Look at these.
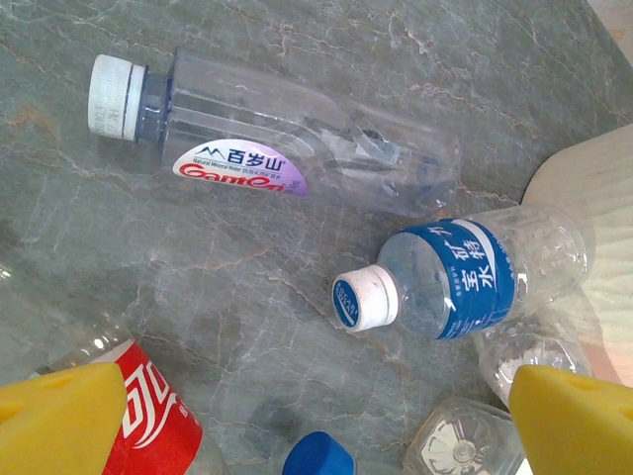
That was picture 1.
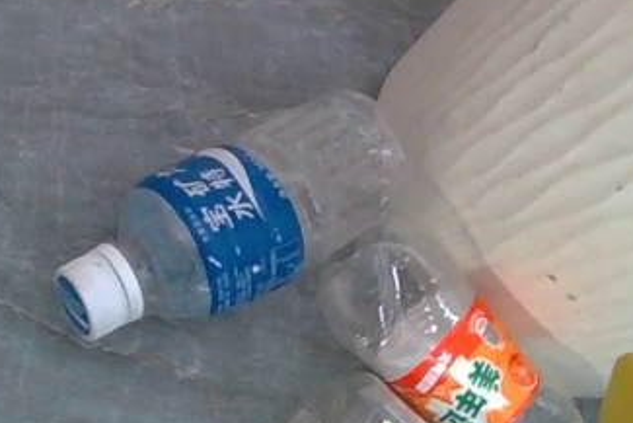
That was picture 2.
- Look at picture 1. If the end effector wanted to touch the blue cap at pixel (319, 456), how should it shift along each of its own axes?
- 2 millimeters right; 89 millimeters down; 43 millimeters forward
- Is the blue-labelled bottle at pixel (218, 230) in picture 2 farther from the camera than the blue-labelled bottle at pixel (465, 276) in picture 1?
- yes
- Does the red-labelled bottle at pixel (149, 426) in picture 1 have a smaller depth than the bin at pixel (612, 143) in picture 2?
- yes
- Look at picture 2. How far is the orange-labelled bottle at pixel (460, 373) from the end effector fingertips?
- 242 millimeters
